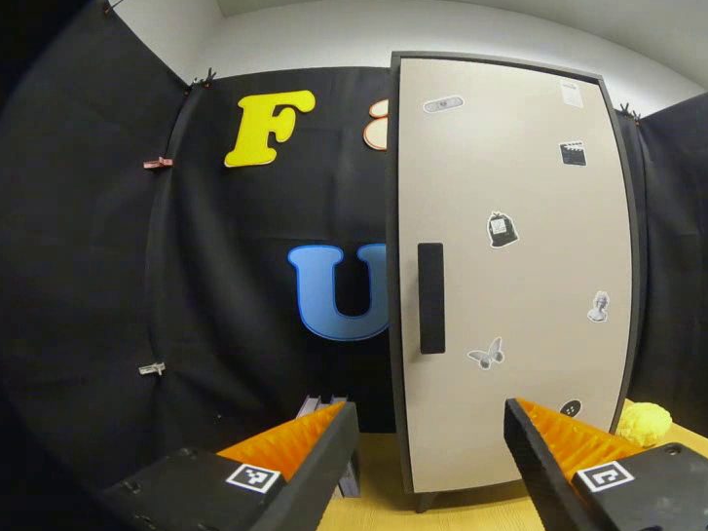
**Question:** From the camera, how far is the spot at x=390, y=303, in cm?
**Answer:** 39.3 cm.

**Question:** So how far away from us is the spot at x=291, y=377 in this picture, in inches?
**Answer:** 33.7 in.

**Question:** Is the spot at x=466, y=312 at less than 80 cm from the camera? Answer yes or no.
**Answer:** Yes.

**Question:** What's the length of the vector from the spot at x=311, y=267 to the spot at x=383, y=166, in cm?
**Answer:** 38.4 cm.

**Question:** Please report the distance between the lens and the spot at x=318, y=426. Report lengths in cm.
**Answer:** 13.1 cm.

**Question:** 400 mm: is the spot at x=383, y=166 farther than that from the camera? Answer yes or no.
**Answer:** Yes.

